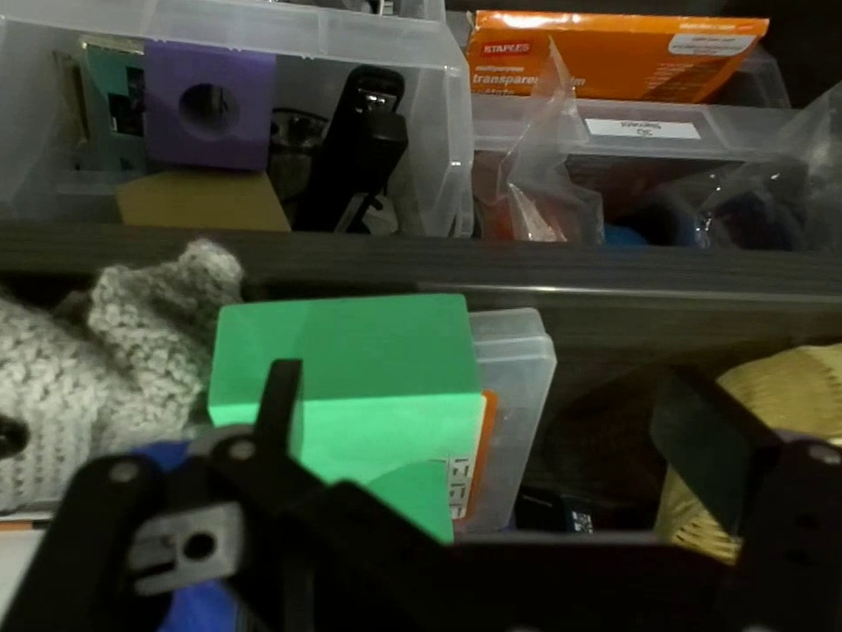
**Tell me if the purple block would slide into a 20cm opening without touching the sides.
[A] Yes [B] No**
[A]

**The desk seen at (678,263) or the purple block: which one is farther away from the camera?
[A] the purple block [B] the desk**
[A]

